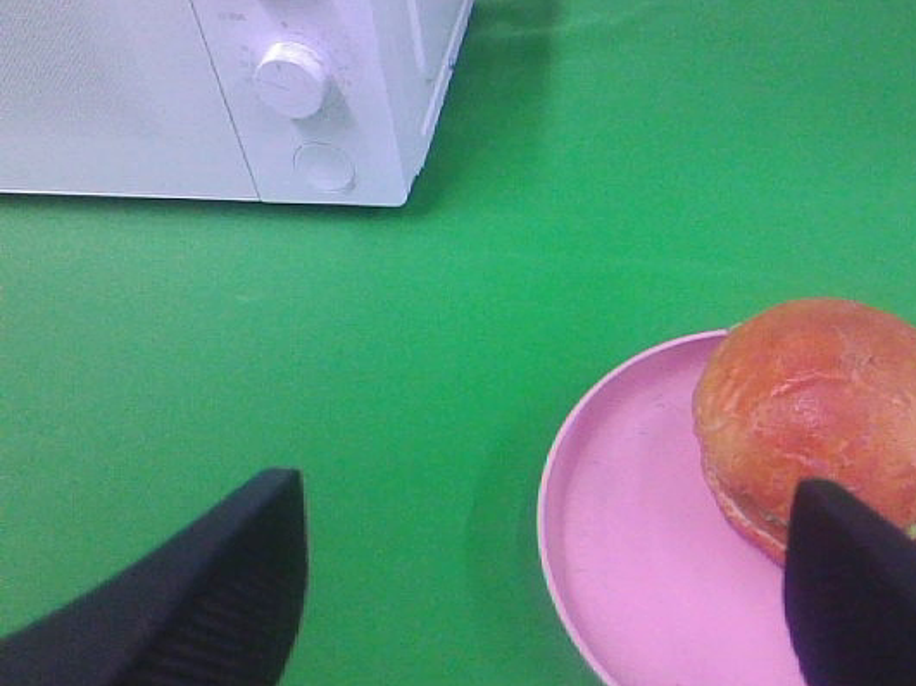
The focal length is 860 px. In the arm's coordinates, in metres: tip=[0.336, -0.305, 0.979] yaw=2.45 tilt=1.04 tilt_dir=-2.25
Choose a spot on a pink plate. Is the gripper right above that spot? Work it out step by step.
Pink plate: at (668, 604)
Going straight down, the gripper lands: below the picture
Gap right in the picture ≈ 0.051 m
Gap up in the picture ≈ 0.078 m
Picture right, in the arm's axes = (cos(yaw), sin(yaw)) = (cos(2.45), sin(2.45)) = (-0.770, 0.638)
Picture up, in the arm's axes = (-sin(yaw), cos(yaw)) = (-0.638, -0.770)
Move = gap right × picture right + gap up × picture up = 0.051 × (-0.770, 0.638) + 0.078 × (-0.638, -0.770) = (-0.089, -0.028) m
New position = tip + move = (0.336, -0.305) + (-0.089, -0.028) = (0.247, -0.333) m
Distance to move = √((-0.089)² + (-0.028)²) = 0.093 m
Lined up (within 0.02 m)? 0.093 ≥ 0.02, so no
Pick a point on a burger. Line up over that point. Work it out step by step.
Burger: at (825, 388)
Going straight down, the gripper lands: below the picture
Gap right in the picture ≈ 0.104 m
Gap up in the picture ≈ 0.125 m
Picture right, in the arm's axes = (cos(yaw), sin(yaw)) = (cos(2.45), sin(2.45)) = (-0.770, 0.638)
Picture up, in the arm's axes = (-sin(yaw), cos(yaw)) = (-0.638, -0.770)
Move = gap right × picture right + gap up × picture up = 0.104 × (-0.770, 0.638) + 0.125 × (-0.638, -0.770) = (-0.160, -0.030) m
New position = tip + move = (0.336, -0.305) + (-0.160, -0.030) = (0.176, -0.335) m
Distance to move = √((-0.160)² + (-0.030)²) = 0.163 m
Lined up to begin with (within 0.02 m)? 0.163 ≥ 0.02, so no
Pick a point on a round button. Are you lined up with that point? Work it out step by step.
Round button: at (323, 164)
Going straight down, the gripper lands: below the picture
Gap right in the picture ≈ -0.130 m
Gap up in the picture ≈ 0.338 m
Picture right, in the arm's axes = (cos(yaw), sin(yaw)) = (cos(2.45), sin(2.45)) = (-0.770, 0.638)
Picture up, in the arm's axes = (-sin(yaw), cos(yaw)) = (-0.638, -0.770)
Move = gap right × picture right + gap up × picture up = -0.130 × (-0.770, 0.638) + 0.338 × (-0.638, -0.770) = (-0.116, -0.343) m
New position = tip + move = (0.336, -0.305) + (-0.116, -0.343) = (0.220, -0.648) m
Distance to move = √((-0.116)² + (-0.343)²) = 0.362 m
Lined up (within 0.02 m)? 0.362 ≥ 0.02, so no
